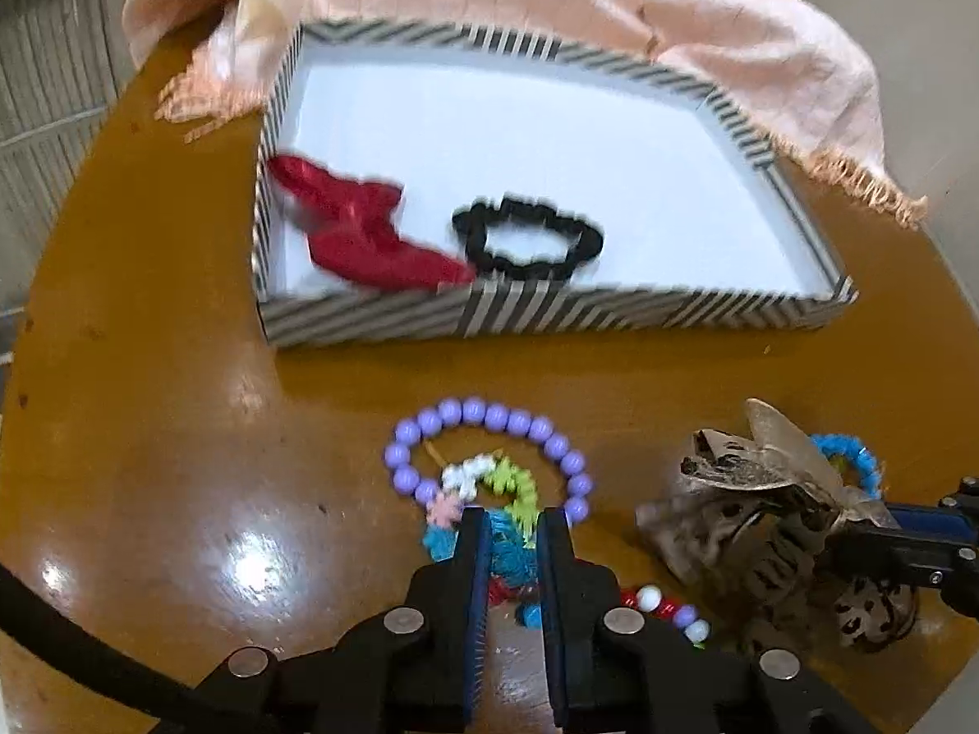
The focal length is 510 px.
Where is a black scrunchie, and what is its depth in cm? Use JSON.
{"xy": [472, 222], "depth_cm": 22.8}
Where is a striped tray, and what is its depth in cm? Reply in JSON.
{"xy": [454, 111], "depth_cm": 27.8}
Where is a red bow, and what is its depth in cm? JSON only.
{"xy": [353, 240], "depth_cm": 16.1}
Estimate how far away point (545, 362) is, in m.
0.220
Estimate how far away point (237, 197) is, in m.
0.217
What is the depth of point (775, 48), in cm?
34.7
